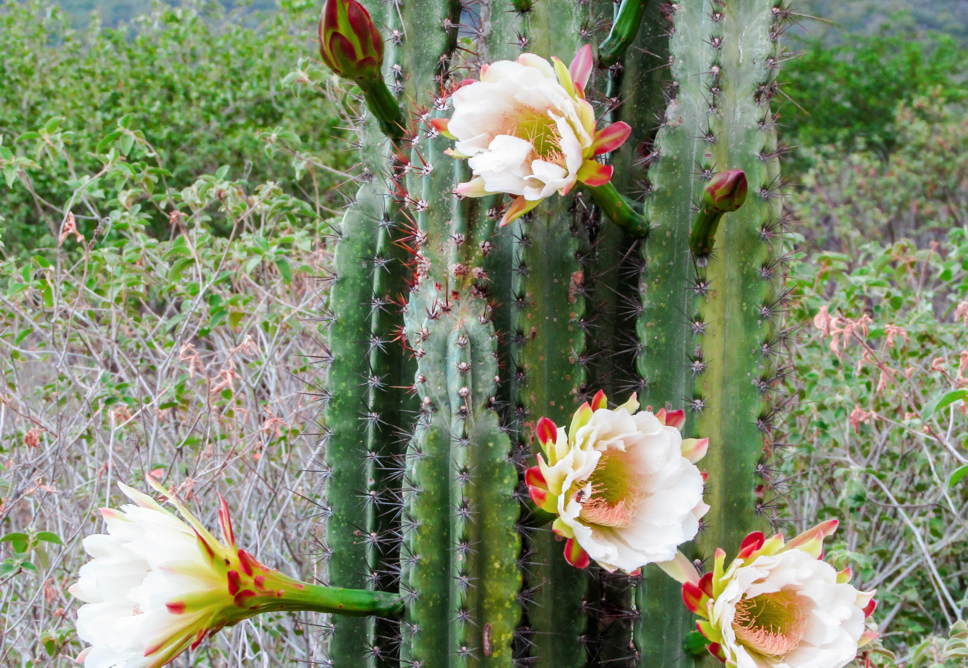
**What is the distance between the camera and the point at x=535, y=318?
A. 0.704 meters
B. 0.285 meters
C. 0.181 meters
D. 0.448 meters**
A. 0.704 meters

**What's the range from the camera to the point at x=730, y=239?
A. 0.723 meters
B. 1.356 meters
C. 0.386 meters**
A. 0.723 meters

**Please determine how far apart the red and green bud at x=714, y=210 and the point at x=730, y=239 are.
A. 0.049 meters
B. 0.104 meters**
A. 0.049 meters

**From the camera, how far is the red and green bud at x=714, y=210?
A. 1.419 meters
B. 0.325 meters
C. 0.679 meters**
C. 0.679 meters

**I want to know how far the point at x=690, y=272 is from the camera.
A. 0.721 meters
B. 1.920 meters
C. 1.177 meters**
A. 0.721 meters

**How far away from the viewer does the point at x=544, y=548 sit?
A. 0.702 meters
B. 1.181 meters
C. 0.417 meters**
A. 0.702 meters

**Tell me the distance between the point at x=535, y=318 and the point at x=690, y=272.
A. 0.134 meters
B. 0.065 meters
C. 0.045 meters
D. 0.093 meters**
D. 0.093 meters

